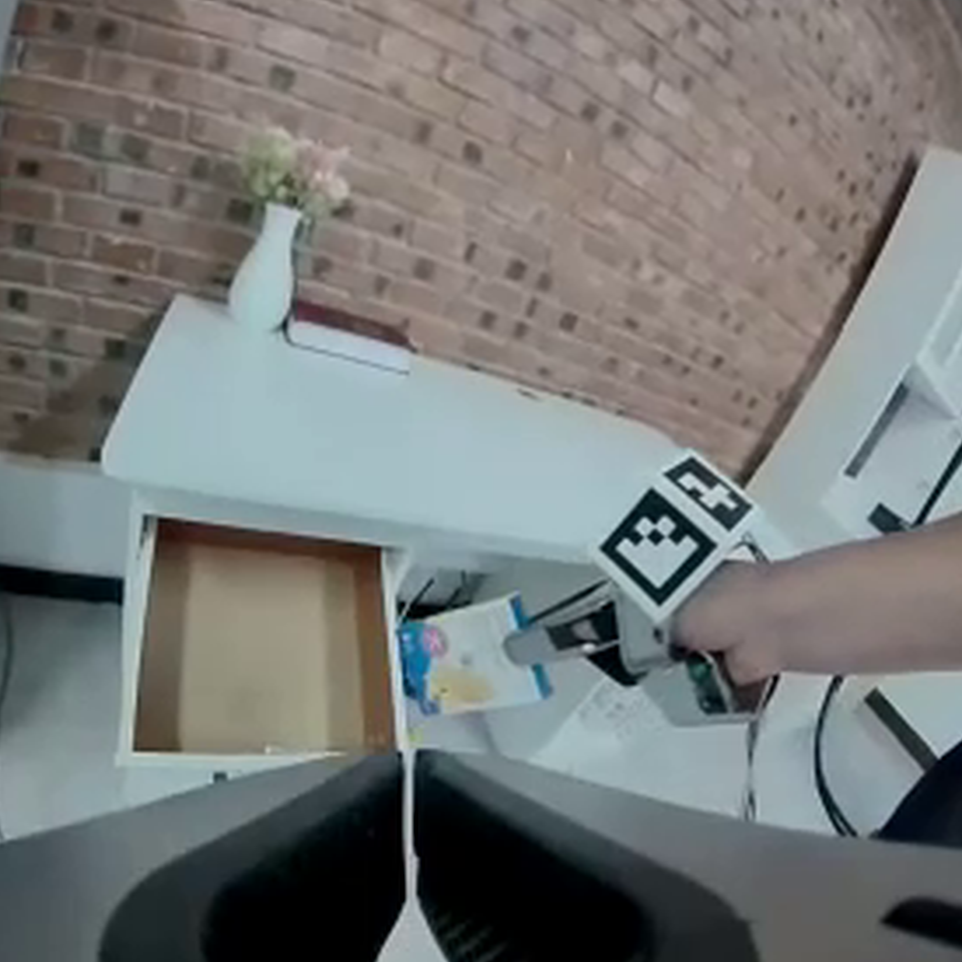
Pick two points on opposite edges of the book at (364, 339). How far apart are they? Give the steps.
Actual size ≈ 22.6 cm
Endpoints: (290, 321), (412, 352)
Apparent size = √((412 − 290)² + (352 − 321)²) = 126 px
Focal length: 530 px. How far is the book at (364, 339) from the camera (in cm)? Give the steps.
Distance from the camera = focal length × actual size ÷ apparent size = 530 × 22.6 ÷ 126 = 95.1 cm
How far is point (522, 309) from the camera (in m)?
1.201
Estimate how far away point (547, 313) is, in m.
1.226
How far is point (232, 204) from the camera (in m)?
0.880
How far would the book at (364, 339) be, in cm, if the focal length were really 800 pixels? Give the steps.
Distance from the camera = focal length × actual size ÷ apparent size = 800 × 22.6 ÷ 126 = 143.5 cm
